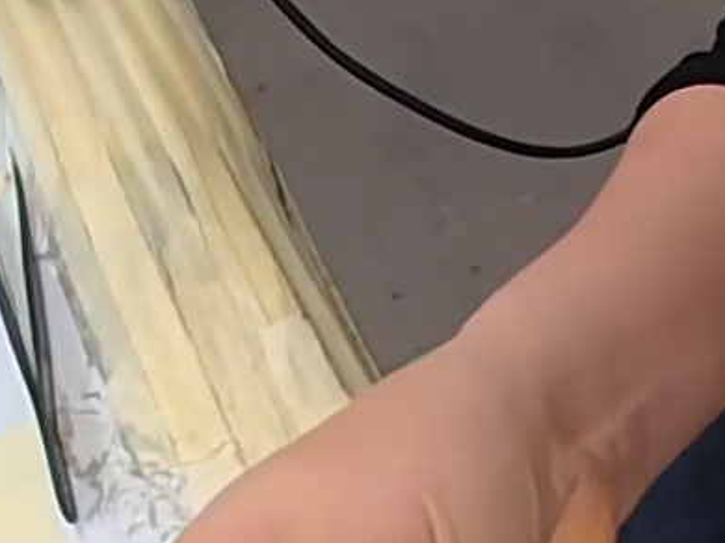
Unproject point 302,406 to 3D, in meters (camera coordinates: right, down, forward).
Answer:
(-0.016, 0.036, 0.288)

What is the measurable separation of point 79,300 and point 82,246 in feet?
0.06

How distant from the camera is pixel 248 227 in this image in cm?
32.4

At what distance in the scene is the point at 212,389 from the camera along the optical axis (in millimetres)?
294

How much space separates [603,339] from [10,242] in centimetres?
19.2

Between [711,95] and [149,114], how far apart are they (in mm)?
182

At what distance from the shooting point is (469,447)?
182mm

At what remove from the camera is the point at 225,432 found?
0.28 m

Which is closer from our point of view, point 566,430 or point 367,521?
point 367,521

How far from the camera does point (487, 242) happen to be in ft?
4.24

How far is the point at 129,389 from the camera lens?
0.30 m

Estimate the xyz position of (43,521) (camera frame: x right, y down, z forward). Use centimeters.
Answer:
(-7.9, 6.2, 27.8)

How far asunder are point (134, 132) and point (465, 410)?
0.619 feet

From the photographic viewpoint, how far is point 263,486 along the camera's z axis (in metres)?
0.19

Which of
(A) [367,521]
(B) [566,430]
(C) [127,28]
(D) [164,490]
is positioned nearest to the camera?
(A) [367,521]

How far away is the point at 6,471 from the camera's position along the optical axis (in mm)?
288

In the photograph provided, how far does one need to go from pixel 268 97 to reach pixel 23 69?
1112mm

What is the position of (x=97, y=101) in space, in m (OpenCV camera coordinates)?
(-0.084, -0.055, 0.349)

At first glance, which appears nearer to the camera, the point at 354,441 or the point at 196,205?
the point at 354,441

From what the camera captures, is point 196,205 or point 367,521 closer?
point 367,521

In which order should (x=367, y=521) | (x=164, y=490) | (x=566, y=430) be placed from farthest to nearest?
1. (x=164, y=490)
2. (x=566, y=430)
3. (x=367, y=521)

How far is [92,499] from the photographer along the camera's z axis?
0.922 ft
